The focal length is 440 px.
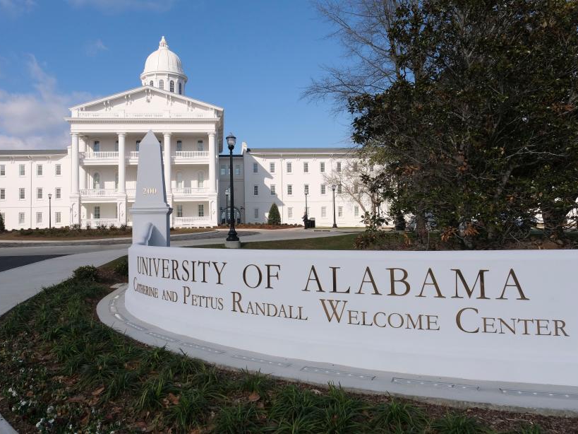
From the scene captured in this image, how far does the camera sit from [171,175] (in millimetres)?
50534

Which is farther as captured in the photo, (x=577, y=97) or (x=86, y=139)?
(x=86, y=139)

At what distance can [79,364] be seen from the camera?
479 centimetres

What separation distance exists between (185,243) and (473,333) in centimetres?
2236

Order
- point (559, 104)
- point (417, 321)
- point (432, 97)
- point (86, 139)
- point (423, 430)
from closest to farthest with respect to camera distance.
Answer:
point (423, 430), point (417, 321), point (559, 104), point (432, 97), point (86, 139)

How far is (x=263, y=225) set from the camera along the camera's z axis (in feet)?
150

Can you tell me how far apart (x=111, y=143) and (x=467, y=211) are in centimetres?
4960

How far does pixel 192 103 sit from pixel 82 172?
48.3 ft

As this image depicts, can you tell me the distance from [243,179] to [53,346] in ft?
172

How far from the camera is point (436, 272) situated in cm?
442

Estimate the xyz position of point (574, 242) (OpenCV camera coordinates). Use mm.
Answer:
(6711, 604, 10329)

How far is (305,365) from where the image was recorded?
4776 millimetres

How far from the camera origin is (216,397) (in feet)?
12.7

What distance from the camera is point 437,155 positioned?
32.3ft

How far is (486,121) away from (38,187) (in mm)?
57006

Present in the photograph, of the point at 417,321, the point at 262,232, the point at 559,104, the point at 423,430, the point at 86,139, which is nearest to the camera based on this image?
the point at 423,430

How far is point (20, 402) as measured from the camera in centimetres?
397

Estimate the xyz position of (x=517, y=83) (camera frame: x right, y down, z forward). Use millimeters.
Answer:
(4467, -2614, 8578)

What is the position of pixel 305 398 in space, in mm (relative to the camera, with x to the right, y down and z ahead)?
(134, 1501, 3618)

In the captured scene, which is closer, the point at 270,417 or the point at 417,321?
the point at 270,417

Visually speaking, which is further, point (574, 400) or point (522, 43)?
point (522, 43)

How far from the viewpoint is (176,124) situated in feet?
158

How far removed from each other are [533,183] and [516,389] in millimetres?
5312
